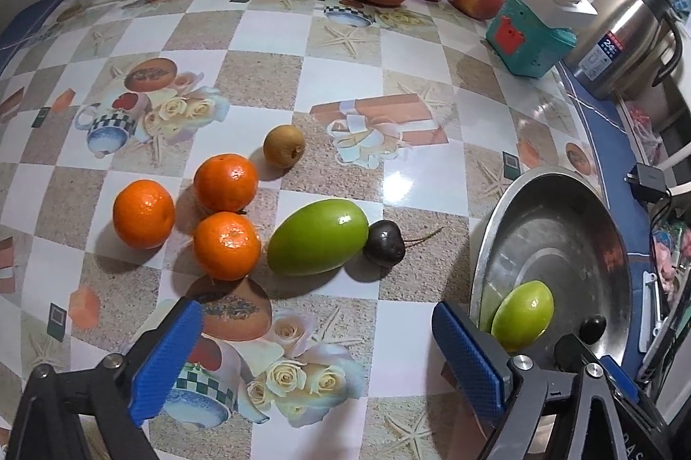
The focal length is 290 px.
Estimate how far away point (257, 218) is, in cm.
17.9
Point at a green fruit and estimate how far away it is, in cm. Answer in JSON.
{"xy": [321, 236], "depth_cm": 14.5}
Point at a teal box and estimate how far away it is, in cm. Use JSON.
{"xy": [528, 46], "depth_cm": 21.3}
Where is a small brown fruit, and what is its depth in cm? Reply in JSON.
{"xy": [284, 143], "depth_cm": 16.9}
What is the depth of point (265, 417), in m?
0.14
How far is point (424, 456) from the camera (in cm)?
13.7
